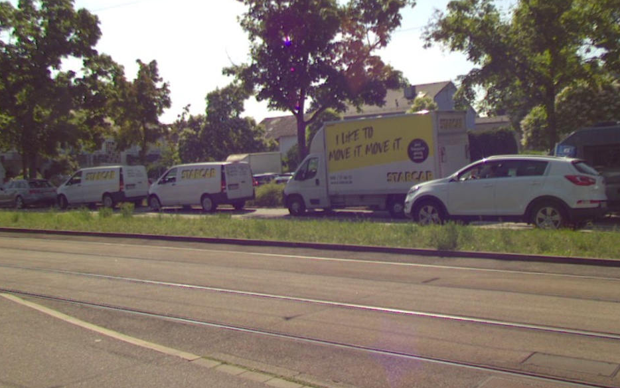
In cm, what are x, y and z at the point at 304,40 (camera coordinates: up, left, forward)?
(550, 20, 2418)

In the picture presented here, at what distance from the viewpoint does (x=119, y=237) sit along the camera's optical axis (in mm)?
15810

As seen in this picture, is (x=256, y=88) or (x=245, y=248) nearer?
(x=245, y=248)

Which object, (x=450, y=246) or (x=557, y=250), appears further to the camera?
(x=450, y=246)

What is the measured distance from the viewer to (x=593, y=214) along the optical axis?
1282cm

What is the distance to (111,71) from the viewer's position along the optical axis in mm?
38364

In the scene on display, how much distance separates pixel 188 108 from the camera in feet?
110

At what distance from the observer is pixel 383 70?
25.8 m

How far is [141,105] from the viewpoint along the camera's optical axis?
103ft

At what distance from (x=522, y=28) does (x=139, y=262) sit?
1273cm

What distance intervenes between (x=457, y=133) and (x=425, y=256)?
33.2 ft

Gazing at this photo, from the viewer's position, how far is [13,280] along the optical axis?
10.1 metres

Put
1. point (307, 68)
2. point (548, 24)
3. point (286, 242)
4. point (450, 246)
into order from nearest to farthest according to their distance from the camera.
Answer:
point (450, 246) → point (286, 242) → point (548, 24) → point (307, 68)

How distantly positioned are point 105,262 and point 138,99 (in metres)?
21.3

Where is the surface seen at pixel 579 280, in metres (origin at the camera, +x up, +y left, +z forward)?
(-1.06, -3.43, 8.53)

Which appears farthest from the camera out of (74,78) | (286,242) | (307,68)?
(74,78)

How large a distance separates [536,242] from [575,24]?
1021 cm

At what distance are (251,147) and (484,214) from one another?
159ft

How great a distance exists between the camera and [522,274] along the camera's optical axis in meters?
8.99

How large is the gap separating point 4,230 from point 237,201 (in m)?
9.28

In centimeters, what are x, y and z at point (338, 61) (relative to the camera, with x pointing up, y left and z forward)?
(503, -111, 2570)

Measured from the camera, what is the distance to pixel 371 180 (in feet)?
68.6

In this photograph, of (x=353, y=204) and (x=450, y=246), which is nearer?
(x=450, y=246)
